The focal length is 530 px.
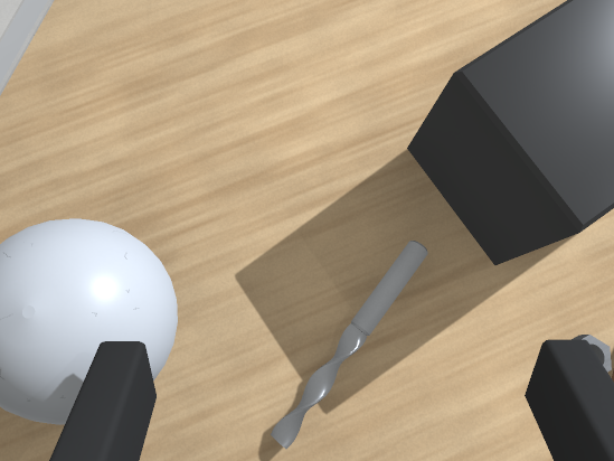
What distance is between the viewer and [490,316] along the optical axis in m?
0.184

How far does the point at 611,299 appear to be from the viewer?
187mm

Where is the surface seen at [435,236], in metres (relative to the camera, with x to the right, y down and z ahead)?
(0.045, 0.002, 0.189)

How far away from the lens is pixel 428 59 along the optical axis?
8.04 inches

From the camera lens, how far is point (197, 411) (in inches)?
6.81

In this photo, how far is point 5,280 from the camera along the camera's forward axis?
0.126m

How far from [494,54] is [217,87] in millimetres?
100

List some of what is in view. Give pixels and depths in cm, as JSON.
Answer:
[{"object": "block", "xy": [573, 106], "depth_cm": 14.0}, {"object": "ball", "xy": [60, 312], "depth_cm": 12.3}]

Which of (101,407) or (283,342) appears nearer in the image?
(101,407)

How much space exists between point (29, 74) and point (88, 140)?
0.114 feet

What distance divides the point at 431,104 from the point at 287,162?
0.191ft

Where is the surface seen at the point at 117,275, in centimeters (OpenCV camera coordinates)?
(-4.7, 1.1, 13.3)

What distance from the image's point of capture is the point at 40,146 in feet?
0.624

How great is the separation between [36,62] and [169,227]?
3.20 inches

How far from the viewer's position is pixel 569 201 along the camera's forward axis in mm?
134

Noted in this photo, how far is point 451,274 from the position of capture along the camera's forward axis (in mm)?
187
